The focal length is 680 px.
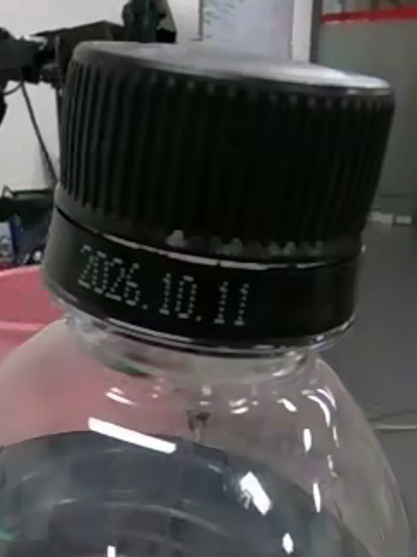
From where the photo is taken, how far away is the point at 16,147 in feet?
8.141

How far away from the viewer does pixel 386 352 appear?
337.5cm

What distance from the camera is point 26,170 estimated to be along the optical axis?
254.2 centimetres

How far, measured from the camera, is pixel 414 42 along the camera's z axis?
20.998ft

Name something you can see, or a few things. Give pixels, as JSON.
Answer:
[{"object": "dark cap", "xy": [220, 187]}]

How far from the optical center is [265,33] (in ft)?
14.142

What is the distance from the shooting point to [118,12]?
317.6 cm

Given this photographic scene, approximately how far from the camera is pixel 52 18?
269.4 cm
